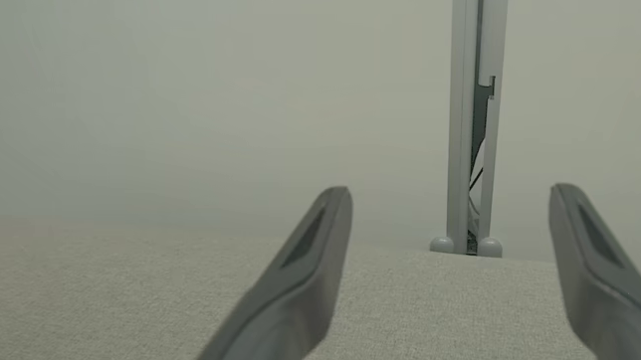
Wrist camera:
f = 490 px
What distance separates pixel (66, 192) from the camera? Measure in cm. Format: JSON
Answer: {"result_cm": 94.8}
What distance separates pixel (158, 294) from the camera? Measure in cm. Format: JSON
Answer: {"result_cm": 43.1}
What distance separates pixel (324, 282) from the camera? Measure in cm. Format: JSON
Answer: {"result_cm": 8.6}
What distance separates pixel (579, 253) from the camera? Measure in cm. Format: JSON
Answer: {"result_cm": 8.0}
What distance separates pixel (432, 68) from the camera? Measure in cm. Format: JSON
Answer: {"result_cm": 67.9}
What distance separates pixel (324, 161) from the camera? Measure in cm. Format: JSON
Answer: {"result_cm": 78.0}
